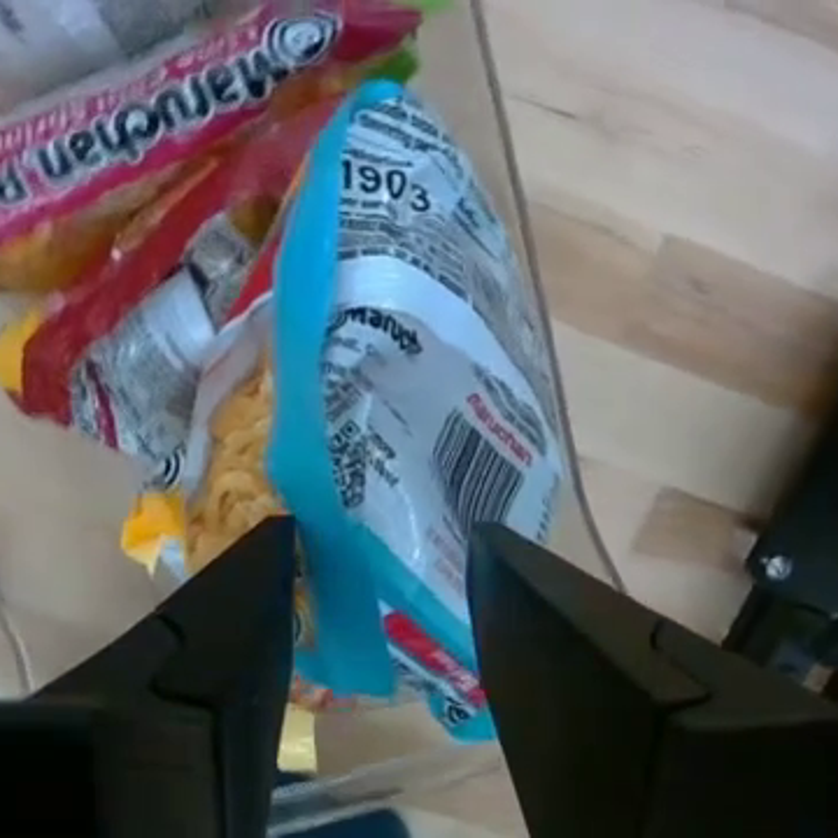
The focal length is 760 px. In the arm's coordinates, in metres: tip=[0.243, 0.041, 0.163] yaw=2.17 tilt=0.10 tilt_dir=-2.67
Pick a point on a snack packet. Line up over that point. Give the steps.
Snack packet: at (373, 422)
Where the gripper would land: (335, 348)
Error right in the picture ≈ -0.001 m
Error up in the picture ≈ 0.014 m (as if seen from straight overhead; perspective puts the point's pixel below the landing spot)
Picture right, in the arm's axes = (cos(yaw), sin(yaw)) = (cos(2.17), sin(2.17)) = (-0.564, 0.826)
Picture up, in the arm's axes = (-sin(yaw), cos(yaw)) = (-0.826, -0.564)
Move = error right · picture right + error up · picture up = -0.001 · (-0.564, 0.826) + 0.014 · (-0.826, -0.564) = (-0.011, -0.009) m
Target = tip + move = (0.243, 0.041) + (-0.011, -0.009) = (0.232, 0.032) m
Distance to move = √((-0.011)² + (-0.009)²) = 0.014 m
Lined up already (within 0.02 m)? 0.014 < 0.02, so yes
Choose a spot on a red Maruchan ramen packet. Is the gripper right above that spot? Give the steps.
Red Maruchan ramen packet: at (5, 212)
Where the gripper would land: (335, 348)
Error right in the picture ≈ -0.075 m
Error up in the picture ≈ 0.048 m
Picture right, in the arm's axes = (cos(yaw), sin(yaw)) = (cos(2.17), sin(2.17)) = (-0.564, 0.826)
Picture up, in the arm's axes = (-sin(yaw), cos(yaw)) = (-0.826, -0.564)
Move = error right · picture right + error up · picture up = -0.075 · (-0.564, 0.826) + 0.048 · (-0.826, -0.564) = (0.003, -0.089) m
Target = tip + move = (0.243, 0.041) + (0.003, -0.089) = (0.246, -0.048) m
Distance to move = √(0.003² + (-0.089)²) = 0.089 m
Lined up (within 0.02 m)? 0.089 ≥ 0.02, so no
